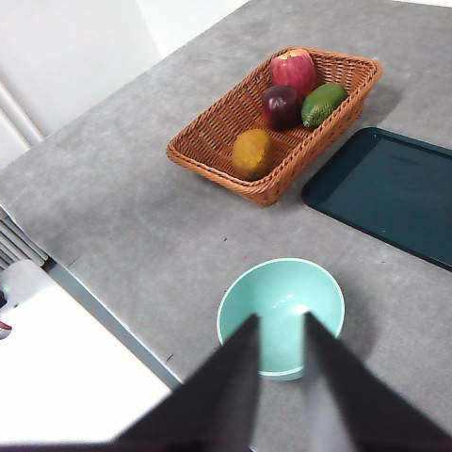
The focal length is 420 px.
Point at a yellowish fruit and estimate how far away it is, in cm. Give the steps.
Position in the image: (253, 151)
Opposite edges: (232, 154), (272, 154)
Size in pixels = 272 - 232 = 40 px
Physical size: about 5.4 cm
Depth = focal length * physical size / size in pixels = 420 * 5.4 / 40 = 56.7 cm
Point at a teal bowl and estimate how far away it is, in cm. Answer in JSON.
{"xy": [282, 282], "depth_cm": 43.9}
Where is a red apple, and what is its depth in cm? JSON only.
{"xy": [293, 68], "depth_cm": 62.2}
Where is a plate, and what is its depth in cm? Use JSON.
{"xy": [437, 202], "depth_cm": 49.6}
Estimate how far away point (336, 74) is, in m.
0.645
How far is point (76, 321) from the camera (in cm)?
50.3
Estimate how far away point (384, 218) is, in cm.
49.8
